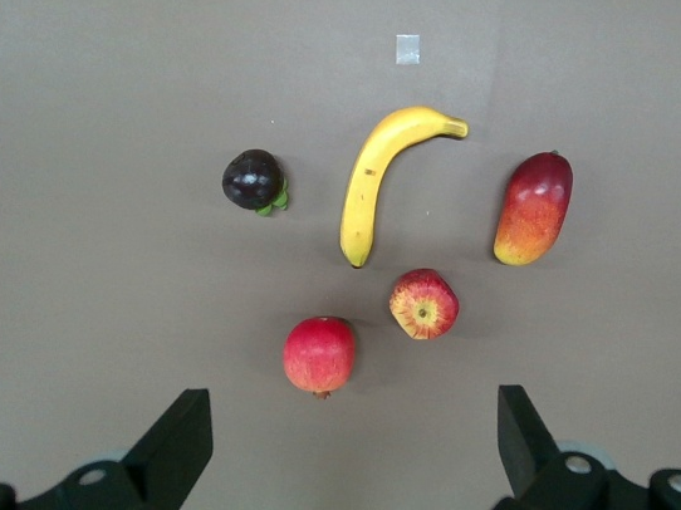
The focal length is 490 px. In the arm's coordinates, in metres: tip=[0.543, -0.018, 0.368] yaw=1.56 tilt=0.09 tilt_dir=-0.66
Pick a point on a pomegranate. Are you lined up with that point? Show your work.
Pomegranate: at (318, 347)
Spot straight below the gripper: (397, 216)
Offset right in the image ~ -0.079 m
Offset up in the image ~ -0.122 m
Image right, in the arm's axes = (cos(yaw), sin(yaw)) = (cos(1.56), sin(1.56)) = (0.011, 1.000)
Image up, in the arm's axes = (-sin(yaw), cos(yaw)) = (-1.000, 0.011)
Move = offset right * image right + offset up * image up = -0.079 * (0.011, 1.000) + (-0.122) * (-1.000, 0.011) = (0.121, -0.080) m
New position = tip + move = (0.543, -0.018) + (0.121, -0.080) = (0.664, -0.098) m
Distance to move = sqrt(0.121**2 + (-0.080)**2) = 0.145 m
Lined up (within 0.02 m)? 0.145 >= 0.02, so no
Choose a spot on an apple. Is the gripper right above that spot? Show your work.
Apple: at (425, 305)
Spot straight below the gripper: (397, 216)
Offset right in the image ~ 0.029 m
Offset up in the image ~ -0.080 m
Image right, in the arm's axes = (cos(yaw), sin(yaw)) = (cos(1.56), sin(1.56)) = (0.011, 1.000)
Image up, in the arm's axes = (-sin(yaw), cos(yaw)) = (-1.000, 0.011)
Move = offset right * image right + offset up * image up = 0.029 * (0.011, 1.000) + (-0.080) * (-1.000, 0.011) = (0.080, 0.028) m
New position = tip + move = (0.543, -0.018) + (0.080, 0.028) = (0.623, 0.010) m
Distance to move = sqrt(0.080**2 + 0.028**2) = 0.085 m
Lined up (within 0.02 m)? 0.085 >= 0.02, so no
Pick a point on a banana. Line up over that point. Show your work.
Banana: at (405, 127)
Spot straight below the gripper: (397, 216)
Offset right in the image ~ 0.011 m
Offset up in the image ~ 0.095 m
Image right, in the arm's axes = (cos(yaw), sin(yaw)) = (cos(1.56), sin(1.56)) = (0.011, 1.000)
Image up, in the arm's axes = (-sin(yaw), cos(yaw)) = (-1.000, 0.011)
Move = offset right * image right + offset up * image up = 0.011 * (0.011, 1.000) + 0.095 * (-1.000, 0.011) = (-0.095, 0.012) m
New position = tip + move = (0.543, -0.018) + (-0.095, 0.012) = (0.448, -0.006) m
Distance to move = sqrt((-0.095)**2 + 0.012**2) = 0.096 m
Lined up to begin with (within 0.02 m)? 0.096 >= 0.02, so no
